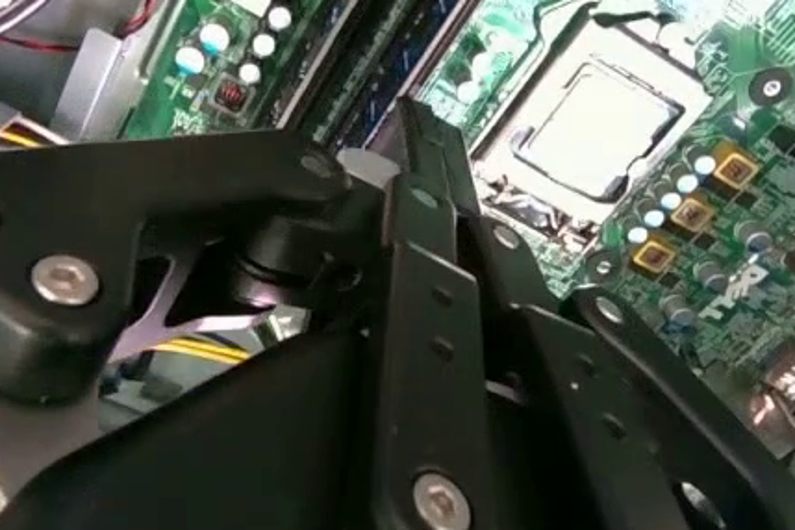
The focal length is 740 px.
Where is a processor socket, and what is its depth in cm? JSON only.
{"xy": [606, 102], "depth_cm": 20.7}
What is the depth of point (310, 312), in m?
0.116
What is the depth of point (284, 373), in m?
0.081
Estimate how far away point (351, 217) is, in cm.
11.9
